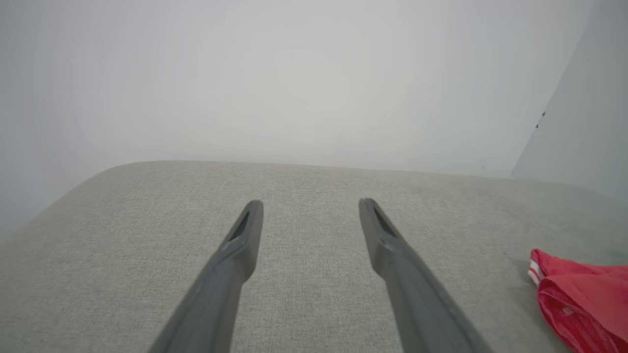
the point at 400,205 distance from lens (centimeters)	35.8
true distance the point at 67,85 to the point at 456,196 (centimeters)	82.5
estimated 3D distance, the point at 421,154 to the point at 400,205 (centimeters)	37.5
viewer distance to the point at 222,21 (centimeters)	48.3
